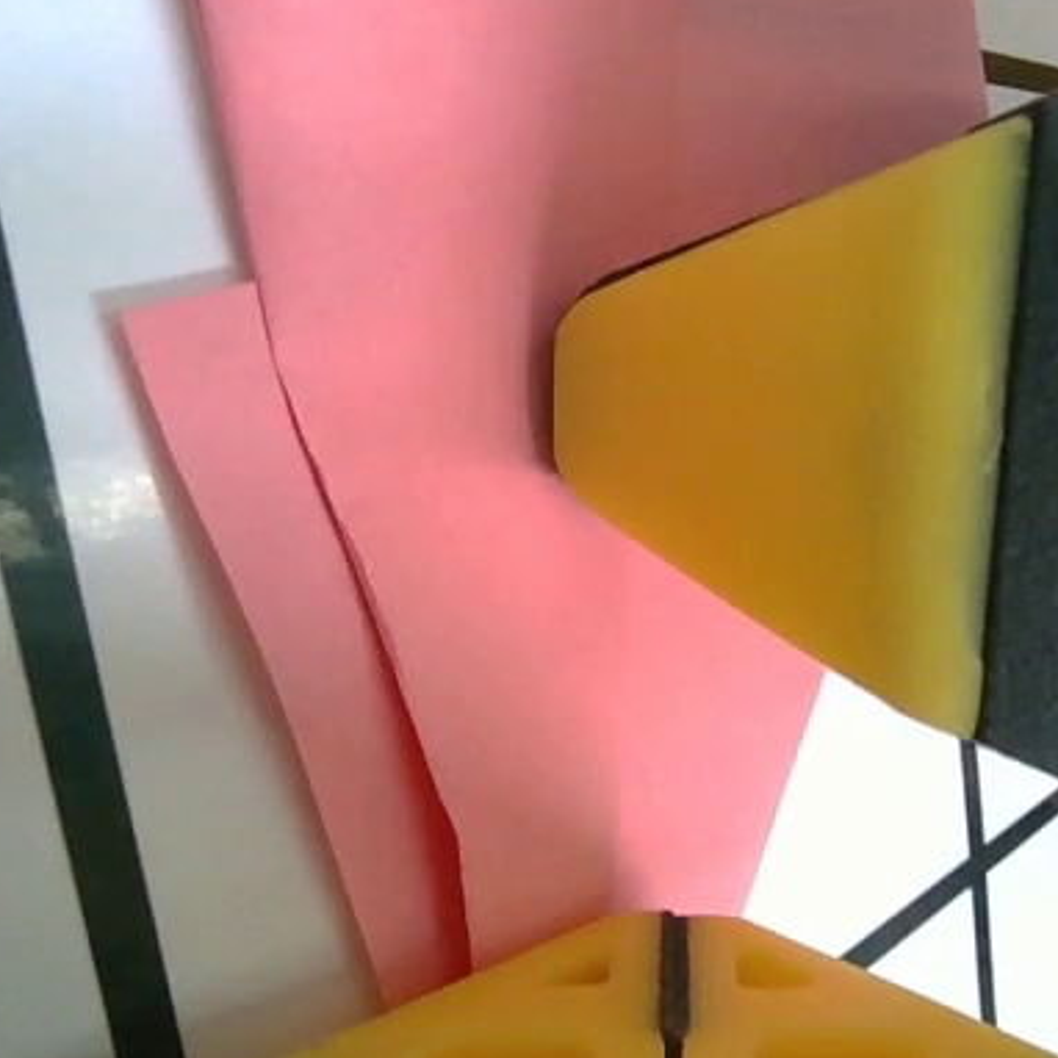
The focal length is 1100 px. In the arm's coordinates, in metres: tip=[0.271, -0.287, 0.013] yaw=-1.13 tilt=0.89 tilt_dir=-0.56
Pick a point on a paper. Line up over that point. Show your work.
Paper: at (530, 314)
Going straight down, the gripper lands at: (624, 948)
Offset right in the image ~ -0.012 m
Offset up in the image ~ 0.055 m
Image right, in the arm's axes = (cos(yaw), sin(yaw)) = (cos(-1.13), sin(-1.13)) = (0.427, -0.904)
Image up, in the arm's axes = (-sin(yaw), cos(yaw)) = (0.904, 0.427)
Move = offset right * image right + offset up * image up = -0.012 * (0.427, -0.904) + 0.055 * (0.904, 0.427) = (0.045, 0.034) m
New position = tip + move = (0.271, -0.287) + (0.045, 0.034) = (0.316, -0.253) m
Distance to move = sqrt(0.045**2 + 0.034**2) = 0.056 m
Already lined up (within 0.02 m)? 0.056 >= 0.02, so no
